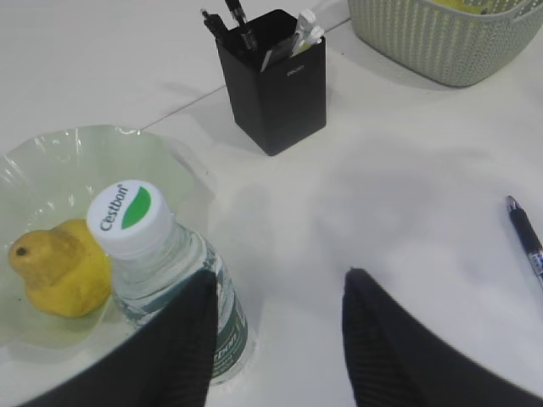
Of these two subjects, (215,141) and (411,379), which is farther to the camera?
(215,141)

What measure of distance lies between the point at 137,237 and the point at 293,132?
0.275m

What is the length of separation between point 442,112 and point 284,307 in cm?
26.8

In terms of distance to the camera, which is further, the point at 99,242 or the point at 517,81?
the point at 517,81

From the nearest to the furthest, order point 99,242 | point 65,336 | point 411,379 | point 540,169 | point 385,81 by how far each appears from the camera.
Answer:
point 411,379 → point 99,242 → point 65,336 → point 540,169 → point 385,81

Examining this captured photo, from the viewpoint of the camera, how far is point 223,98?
49.7cm

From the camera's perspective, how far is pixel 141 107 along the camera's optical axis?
505 millimetres

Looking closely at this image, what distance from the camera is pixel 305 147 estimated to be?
432mm

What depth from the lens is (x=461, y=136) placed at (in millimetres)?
418

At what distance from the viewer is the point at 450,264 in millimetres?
333

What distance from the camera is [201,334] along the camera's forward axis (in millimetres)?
98

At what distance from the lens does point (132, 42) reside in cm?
59.9

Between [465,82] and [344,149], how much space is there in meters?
0.156

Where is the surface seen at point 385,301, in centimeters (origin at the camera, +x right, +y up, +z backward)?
(2.6, -2.6, -9.7)

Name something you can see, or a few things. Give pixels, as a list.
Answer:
- water bottle (165, 281)

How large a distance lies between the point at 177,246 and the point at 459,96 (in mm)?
379

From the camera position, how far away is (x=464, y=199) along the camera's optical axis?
0.370 metres

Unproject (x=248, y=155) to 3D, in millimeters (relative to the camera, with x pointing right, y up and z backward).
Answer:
(-25, 36, -435)
